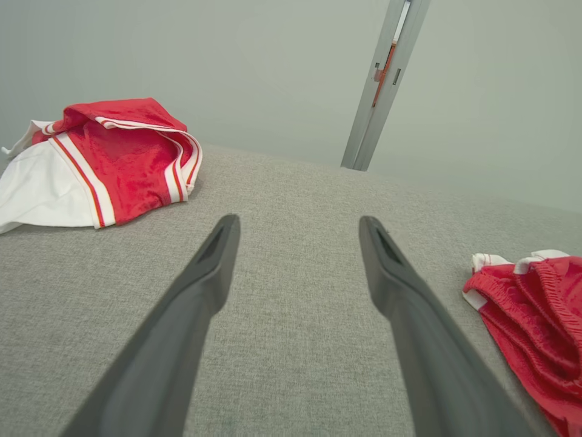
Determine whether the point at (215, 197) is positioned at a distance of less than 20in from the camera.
yes
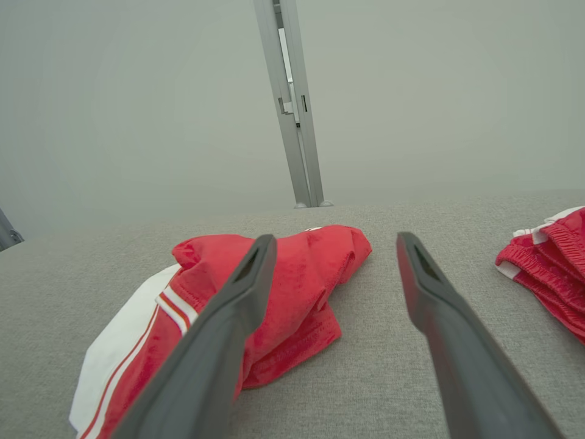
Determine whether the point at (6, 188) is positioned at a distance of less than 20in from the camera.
no
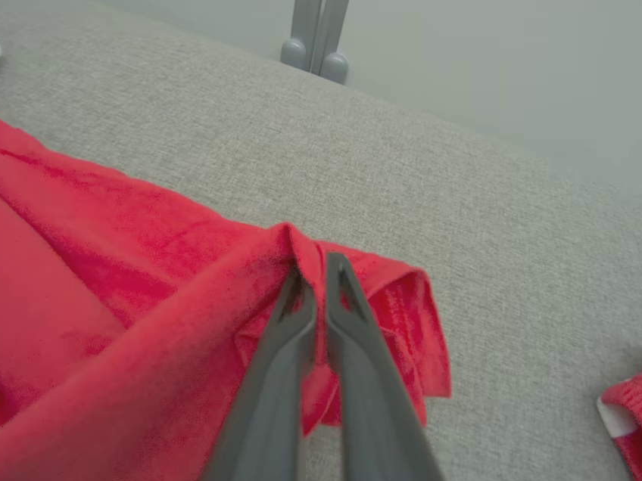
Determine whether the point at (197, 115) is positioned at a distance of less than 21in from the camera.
yes
